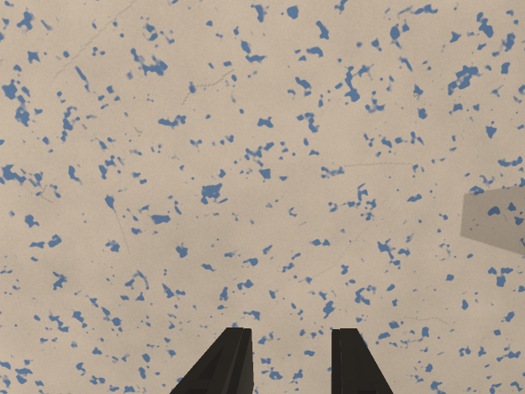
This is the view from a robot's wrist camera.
Could you work out how far sideways the hand must move to line up with pixel (219, 104), in millimetres? No need to be exact. Use signs: + is left.
Answer: 33
How far apart sideways are the gripper tips and pixel (410, 162), and in what direction, in millimetres? No need to be exact. Positive means left.
Answer: -40
Before grasping pixel (95, 5), does the gripper need to go left? (yes/no)
Answer: Yes
In this picture, how far from the camera is pixel (410, 162), in millimetres? No need to be exact.
Answer: 226
